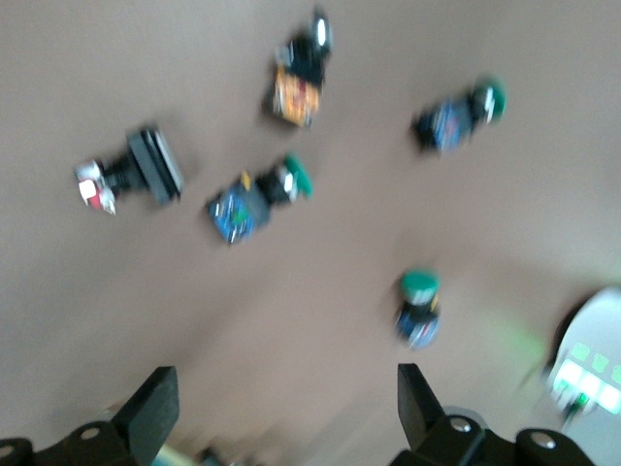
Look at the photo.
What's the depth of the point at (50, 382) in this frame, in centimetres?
29.1

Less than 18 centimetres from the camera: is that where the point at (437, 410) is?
yep

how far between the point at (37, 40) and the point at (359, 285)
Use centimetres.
31.3

